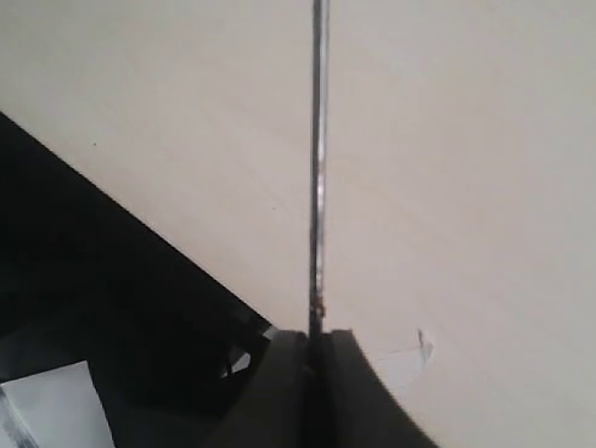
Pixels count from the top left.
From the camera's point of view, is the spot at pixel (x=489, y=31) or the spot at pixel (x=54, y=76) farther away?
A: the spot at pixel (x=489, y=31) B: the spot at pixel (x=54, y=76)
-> B
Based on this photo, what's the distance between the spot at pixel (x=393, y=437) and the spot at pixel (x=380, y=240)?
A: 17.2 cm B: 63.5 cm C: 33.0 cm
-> A
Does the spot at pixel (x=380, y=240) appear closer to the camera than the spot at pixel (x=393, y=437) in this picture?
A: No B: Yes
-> A
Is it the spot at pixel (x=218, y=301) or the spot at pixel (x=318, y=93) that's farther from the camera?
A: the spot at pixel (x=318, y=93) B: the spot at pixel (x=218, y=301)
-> B
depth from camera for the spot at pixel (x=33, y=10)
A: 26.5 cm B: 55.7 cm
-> A
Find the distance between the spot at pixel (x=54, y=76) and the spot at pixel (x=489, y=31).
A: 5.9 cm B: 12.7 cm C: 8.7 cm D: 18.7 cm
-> D
